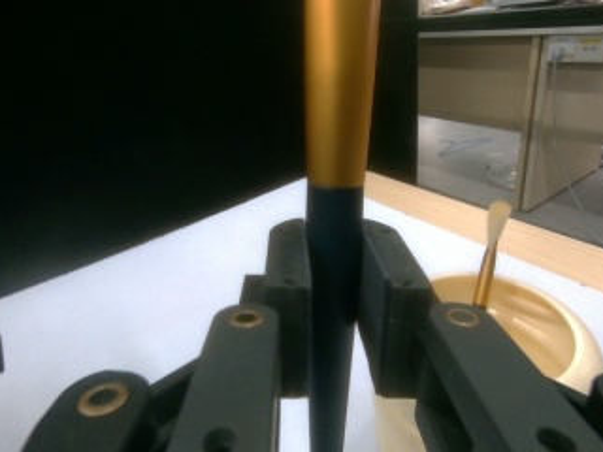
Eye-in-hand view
In the real scene, the holder @ x=541, y=343 and the larger brush @ x=340, y=142 are separated by 202 millimeters, point to point.
As the crow flies, the small brush @ x=488, y=255 to pixel x=387, y=387 is 160 millimeters.
Looking through the camera, the holder @ x=541, y=343 is about 217 millimeters away.
In camera coordinates, pixel x=4, y=311 has a depth of 425 millimeters.
Looking through the camera, the small brush @ x=488, y=255 is about 215 millimeters away.
